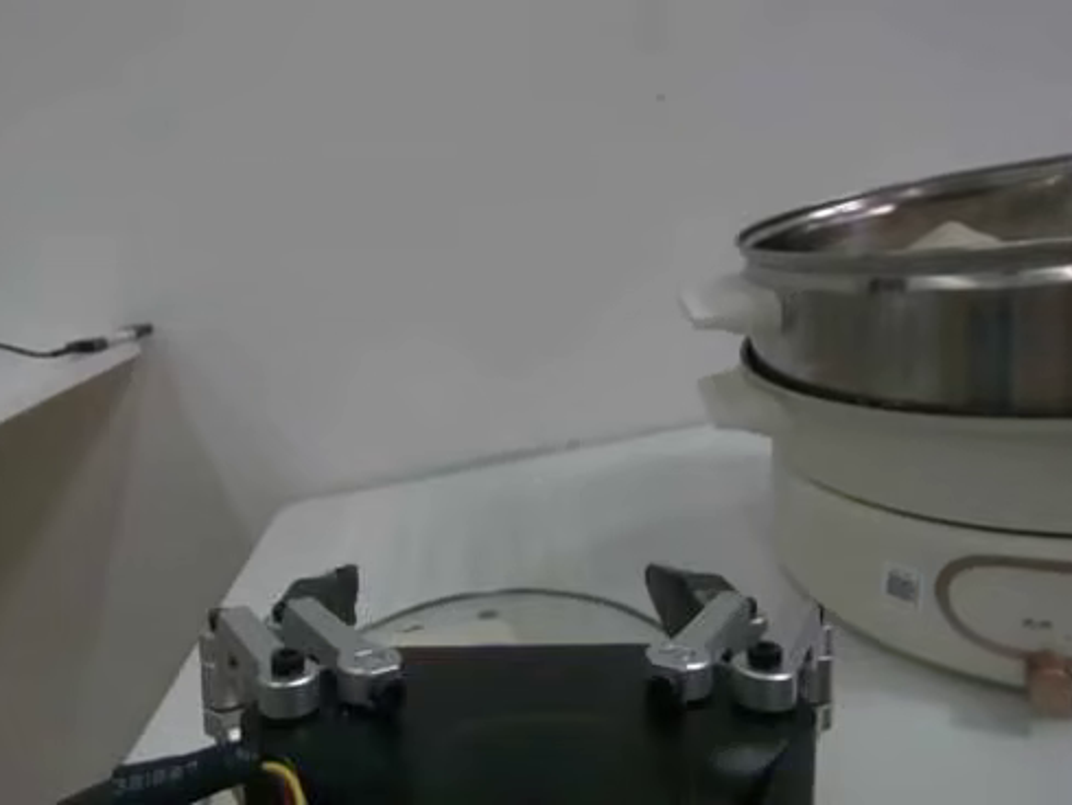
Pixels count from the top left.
**Question:** How long is the white handle at (729,305) from one end to the other?
**Answer:** 5.6 centimeters

